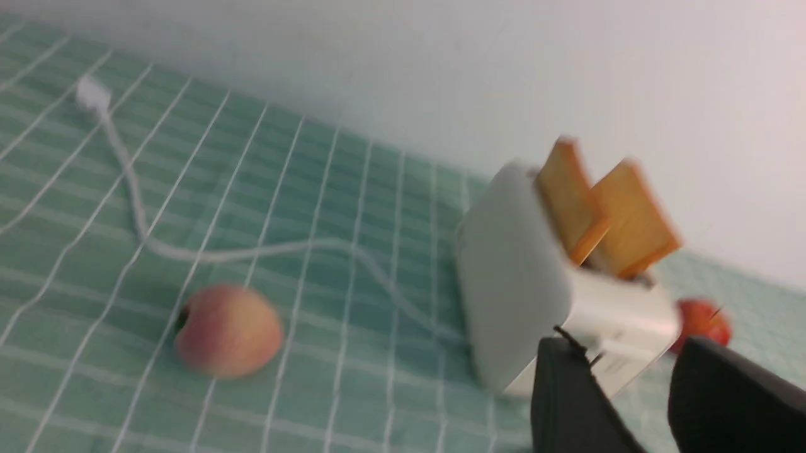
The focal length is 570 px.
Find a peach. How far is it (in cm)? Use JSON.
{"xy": [228, 341], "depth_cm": 40.0}
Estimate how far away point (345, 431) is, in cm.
45.2
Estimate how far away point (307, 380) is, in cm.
47.0
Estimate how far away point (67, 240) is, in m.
0.47
